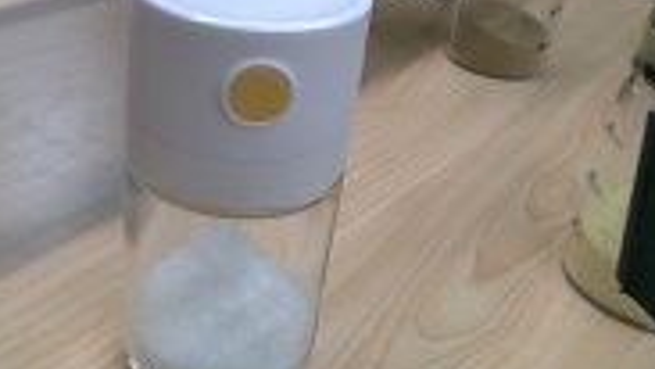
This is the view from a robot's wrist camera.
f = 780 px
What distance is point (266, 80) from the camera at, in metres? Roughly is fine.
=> Roughly 0.21 metres
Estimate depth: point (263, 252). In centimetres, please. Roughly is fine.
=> Roughly 25 centimetres
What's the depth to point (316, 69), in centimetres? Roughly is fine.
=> Roughly 22 centimetres
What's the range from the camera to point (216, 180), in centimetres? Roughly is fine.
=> Roughly 23 centimetres
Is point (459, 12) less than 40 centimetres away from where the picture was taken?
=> No
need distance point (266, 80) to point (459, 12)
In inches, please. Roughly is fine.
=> Roughly 17 inches
